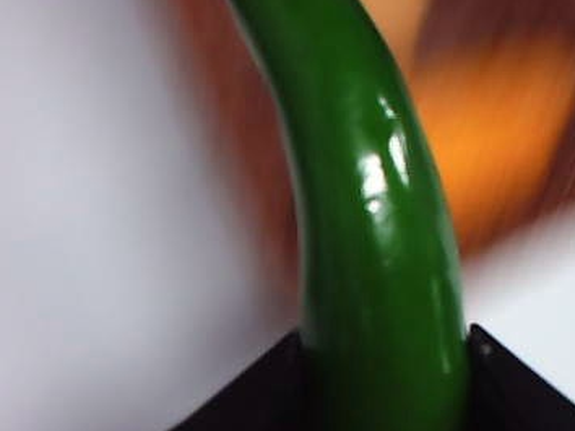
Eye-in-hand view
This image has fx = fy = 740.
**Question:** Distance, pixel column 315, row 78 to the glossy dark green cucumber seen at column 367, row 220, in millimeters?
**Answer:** Just about 25 millimeters.

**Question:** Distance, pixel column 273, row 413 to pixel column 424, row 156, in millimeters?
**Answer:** Just about 47 millimeters.

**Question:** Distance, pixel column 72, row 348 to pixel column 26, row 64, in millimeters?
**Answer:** Just about 164 millimeters.

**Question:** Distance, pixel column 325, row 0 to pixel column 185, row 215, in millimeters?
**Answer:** Just about 278 millimeters.

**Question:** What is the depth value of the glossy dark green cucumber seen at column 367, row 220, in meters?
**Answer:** Roughly 0.115 meters from the viewpoint.

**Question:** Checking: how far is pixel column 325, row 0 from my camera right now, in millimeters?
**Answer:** 127 millimeters, roughly.

